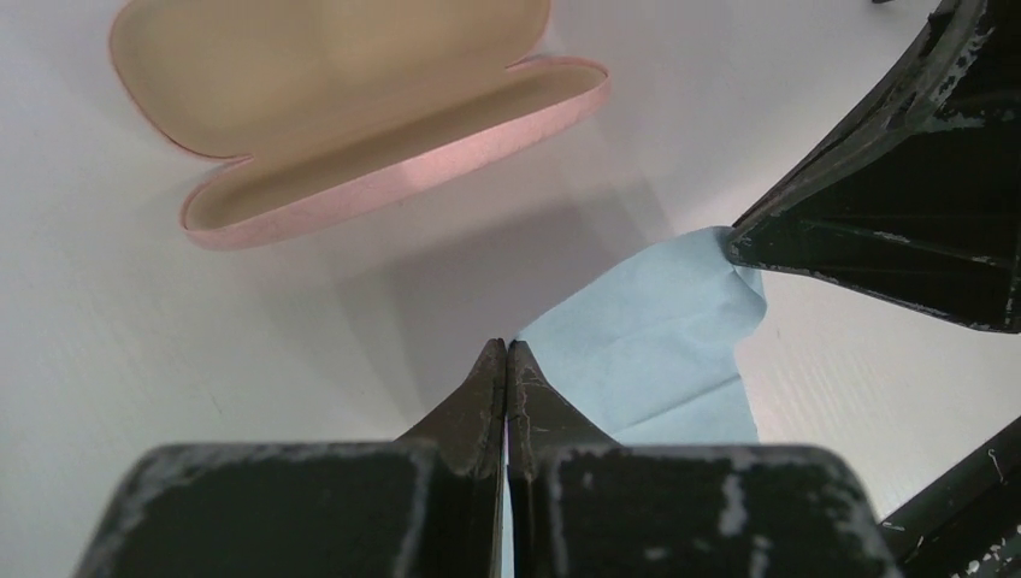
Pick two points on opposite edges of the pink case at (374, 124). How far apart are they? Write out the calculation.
Real size ≈ 14.7 cm
Edge pixels: (153, 124), (571, 124)
Size in the image = 571 - 153 = 418 px
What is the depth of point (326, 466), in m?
0.033
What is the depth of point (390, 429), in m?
0.206
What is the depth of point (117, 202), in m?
0.197
